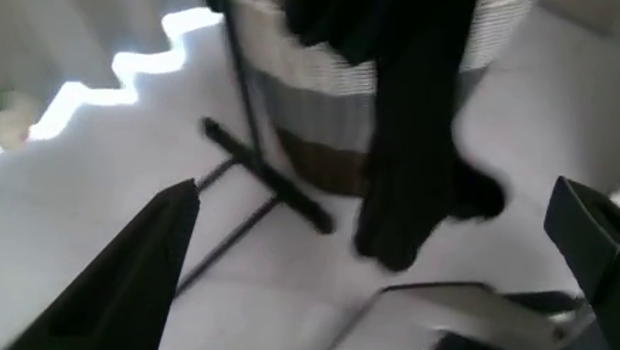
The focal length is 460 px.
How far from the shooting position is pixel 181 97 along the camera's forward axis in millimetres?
1134

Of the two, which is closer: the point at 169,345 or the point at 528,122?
the point at 169,345

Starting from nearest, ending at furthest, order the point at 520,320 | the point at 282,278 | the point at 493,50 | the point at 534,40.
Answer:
the point at 520,320
the point at 493,50
the point at 282,278
the point at 534,40

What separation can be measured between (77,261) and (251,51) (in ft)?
1.789

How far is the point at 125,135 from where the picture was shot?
107.8 centimetres

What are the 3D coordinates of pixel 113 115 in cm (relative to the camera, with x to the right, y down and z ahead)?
(-45.2, -13.5, 110.7)

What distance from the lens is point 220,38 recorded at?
1233 mm

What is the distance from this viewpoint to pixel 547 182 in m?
1.031

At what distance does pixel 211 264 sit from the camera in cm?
91.0

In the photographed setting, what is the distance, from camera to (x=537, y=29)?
130.4cm

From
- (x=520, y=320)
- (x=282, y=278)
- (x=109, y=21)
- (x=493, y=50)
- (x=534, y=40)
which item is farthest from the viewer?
(x=534, y=40)

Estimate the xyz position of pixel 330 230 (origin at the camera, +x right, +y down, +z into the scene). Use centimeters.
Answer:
(4.2, 11.4, 93.3)

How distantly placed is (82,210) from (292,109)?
1.676 feet

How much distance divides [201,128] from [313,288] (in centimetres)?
45.9

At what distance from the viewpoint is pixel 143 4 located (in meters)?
1.091

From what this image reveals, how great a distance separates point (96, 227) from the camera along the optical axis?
3.138 ft

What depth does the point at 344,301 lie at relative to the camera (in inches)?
34.24

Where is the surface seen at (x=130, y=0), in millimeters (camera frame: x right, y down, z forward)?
(-396, -385, 1076)

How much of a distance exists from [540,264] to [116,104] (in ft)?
3.326

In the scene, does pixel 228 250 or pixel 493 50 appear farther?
pixel 228 250

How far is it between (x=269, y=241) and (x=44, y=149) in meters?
0.553

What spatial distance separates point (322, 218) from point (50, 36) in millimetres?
682
